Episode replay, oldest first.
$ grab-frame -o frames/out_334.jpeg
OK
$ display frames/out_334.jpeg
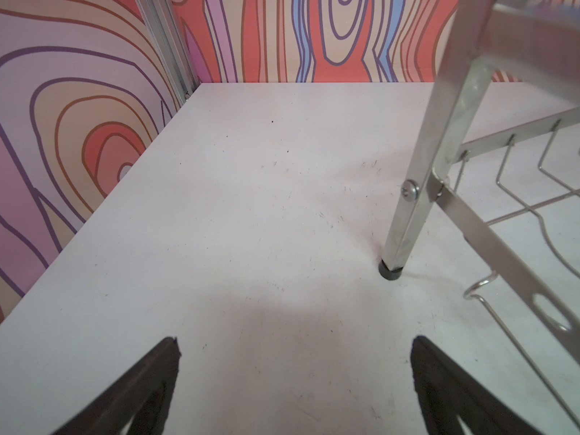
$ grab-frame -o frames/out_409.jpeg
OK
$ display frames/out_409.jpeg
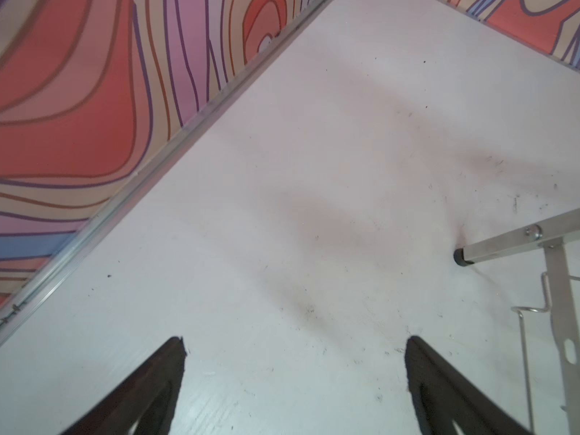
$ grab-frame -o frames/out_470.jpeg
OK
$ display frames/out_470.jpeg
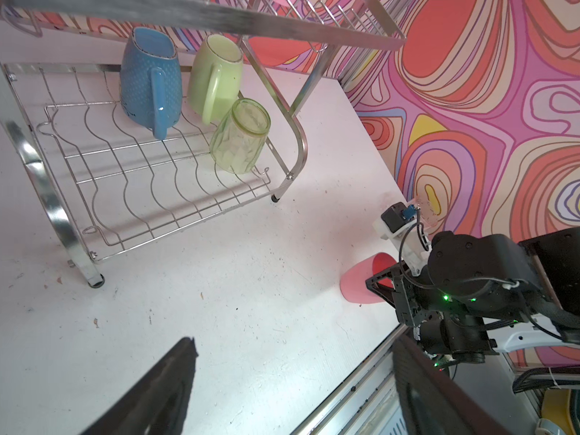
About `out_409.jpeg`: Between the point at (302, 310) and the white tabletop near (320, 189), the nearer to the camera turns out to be the point at (302, 310).
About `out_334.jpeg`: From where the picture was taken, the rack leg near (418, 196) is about 119mm away.
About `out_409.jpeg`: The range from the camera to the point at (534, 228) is 153mm.
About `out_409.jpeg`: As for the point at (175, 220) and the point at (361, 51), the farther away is the point at (361, 51).
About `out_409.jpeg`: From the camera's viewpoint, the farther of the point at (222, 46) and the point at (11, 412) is the point at (222, 46).
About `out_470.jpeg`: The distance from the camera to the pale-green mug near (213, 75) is 364mm.
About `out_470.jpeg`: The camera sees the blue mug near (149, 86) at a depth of 314mm.
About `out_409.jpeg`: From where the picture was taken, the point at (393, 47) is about 306mm away.
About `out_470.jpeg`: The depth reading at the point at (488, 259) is 208mm.
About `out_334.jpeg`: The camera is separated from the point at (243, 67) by 418mm.
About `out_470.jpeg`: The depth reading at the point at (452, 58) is 644mm.
